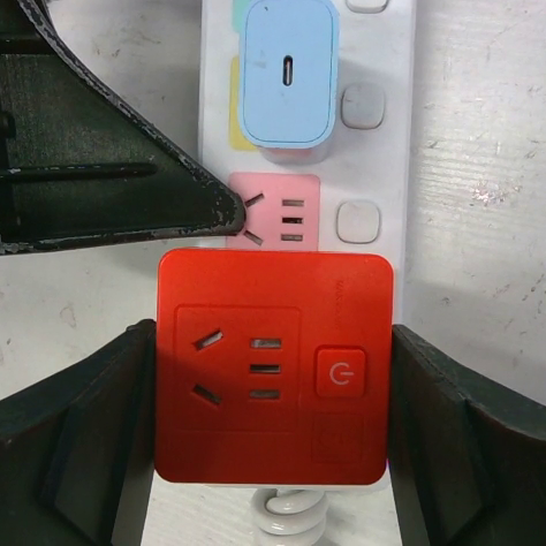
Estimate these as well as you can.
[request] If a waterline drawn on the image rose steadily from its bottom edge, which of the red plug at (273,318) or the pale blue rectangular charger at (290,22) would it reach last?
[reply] The pale blue rectangular charger
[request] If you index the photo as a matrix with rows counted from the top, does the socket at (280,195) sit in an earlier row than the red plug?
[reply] Yes
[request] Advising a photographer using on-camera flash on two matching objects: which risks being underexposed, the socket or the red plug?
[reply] The socket
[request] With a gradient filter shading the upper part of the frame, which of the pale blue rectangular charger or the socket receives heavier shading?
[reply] The pale blue rectangular charger
